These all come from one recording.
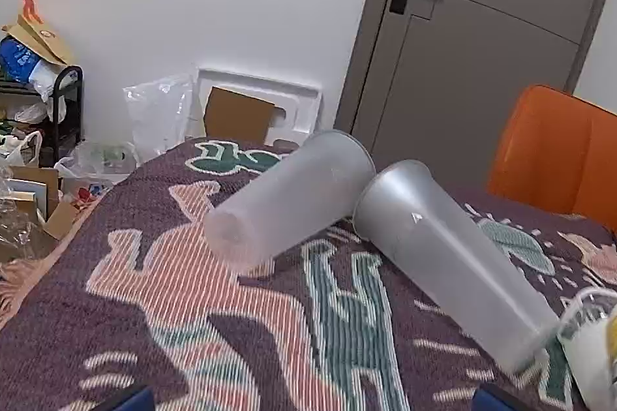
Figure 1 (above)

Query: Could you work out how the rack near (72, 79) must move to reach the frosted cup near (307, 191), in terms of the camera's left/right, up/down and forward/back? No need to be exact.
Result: Right by 86 centimeters / down by 62 centimeters / back by 109 centimeters.
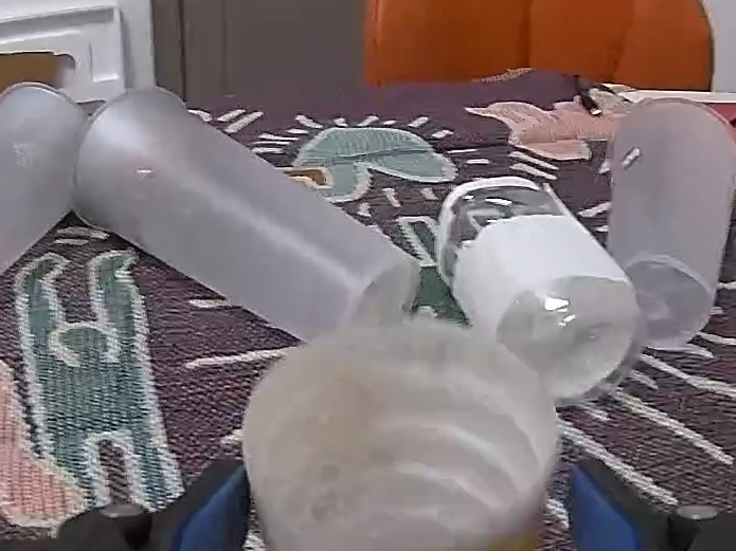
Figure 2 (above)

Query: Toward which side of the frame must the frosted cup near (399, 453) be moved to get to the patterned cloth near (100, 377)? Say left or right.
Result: Left.
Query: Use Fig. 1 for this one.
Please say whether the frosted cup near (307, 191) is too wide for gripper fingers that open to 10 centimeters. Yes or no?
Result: No.
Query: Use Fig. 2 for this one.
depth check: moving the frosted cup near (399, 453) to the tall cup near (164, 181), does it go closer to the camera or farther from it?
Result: Farther.
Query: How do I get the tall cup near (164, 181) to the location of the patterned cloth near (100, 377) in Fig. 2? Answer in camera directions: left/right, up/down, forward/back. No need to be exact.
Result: Left by 2 centimeters / down by 9 centimeters / back by 4 centimeters.
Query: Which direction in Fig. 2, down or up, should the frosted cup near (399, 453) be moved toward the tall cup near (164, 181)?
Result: Up.
